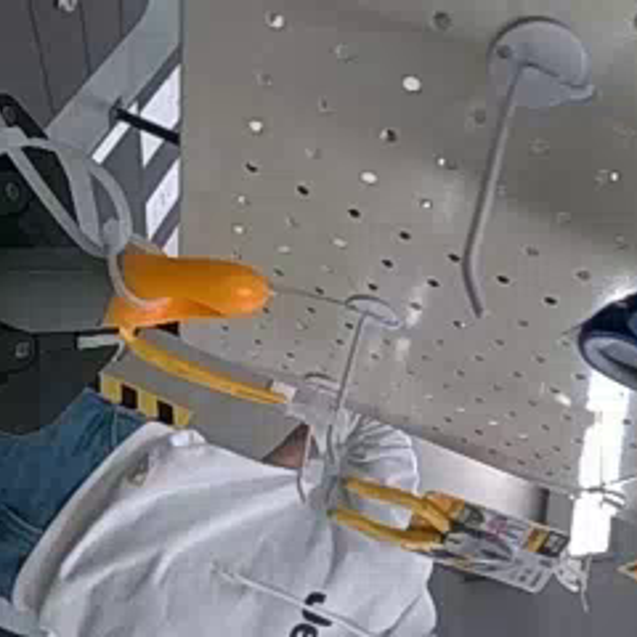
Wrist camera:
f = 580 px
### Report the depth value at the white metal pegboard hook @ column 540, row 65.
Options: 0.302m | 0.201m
0.201m

